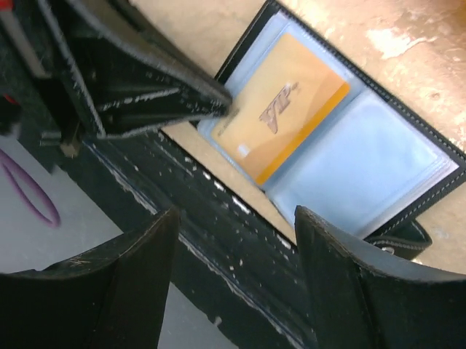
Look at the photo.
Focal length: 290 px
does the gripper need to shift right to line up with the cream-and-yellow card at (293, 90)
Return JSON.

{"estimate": true}

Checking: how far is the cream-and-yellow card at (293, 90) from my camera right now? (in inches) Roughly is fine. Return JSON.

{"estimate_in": 7}

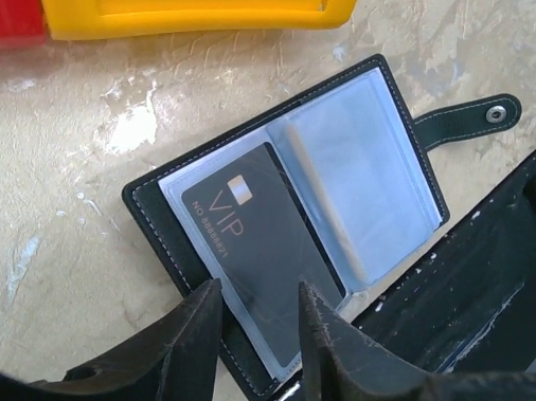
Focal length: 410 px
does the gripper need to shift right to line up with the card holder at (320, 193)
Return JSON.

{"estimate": true}

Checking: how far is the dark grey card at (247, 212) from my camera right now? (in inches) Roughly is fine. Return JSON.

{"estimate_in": 7}

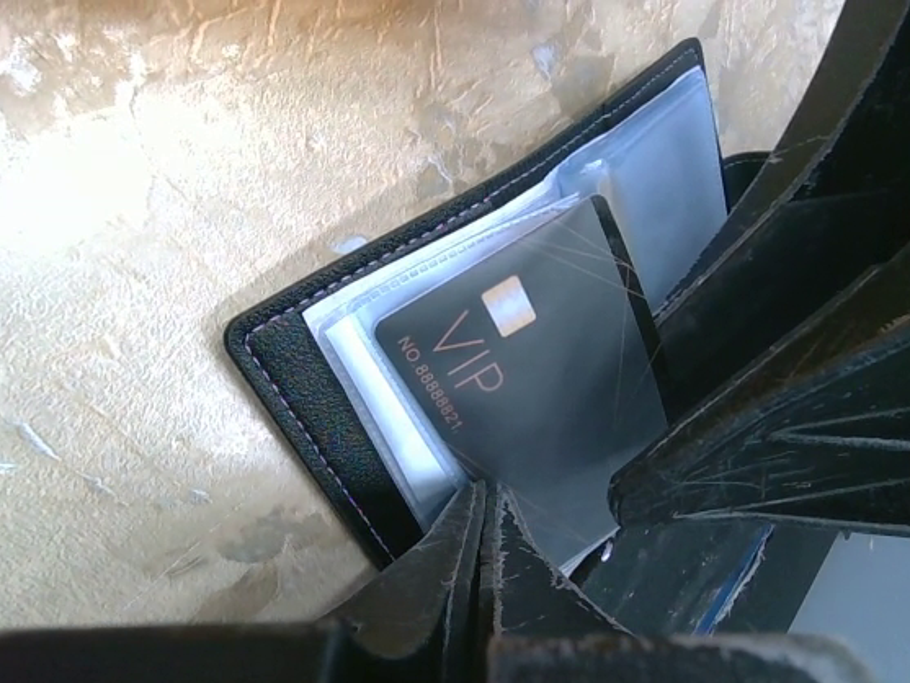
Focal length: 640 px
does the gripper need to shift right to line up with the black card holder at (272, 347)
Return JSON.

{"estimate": false}

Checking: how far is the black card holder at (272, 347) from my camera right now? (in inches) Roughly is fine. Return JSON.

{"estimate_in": 5}

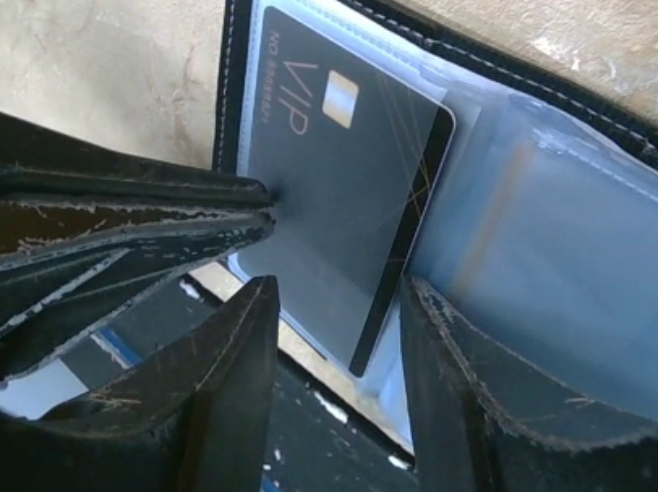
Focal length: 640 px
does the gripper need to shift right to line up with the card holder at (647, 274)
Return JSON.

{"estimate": true}

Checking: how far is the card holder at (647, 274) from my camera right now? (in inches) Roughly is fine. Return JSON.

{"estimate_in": 4}

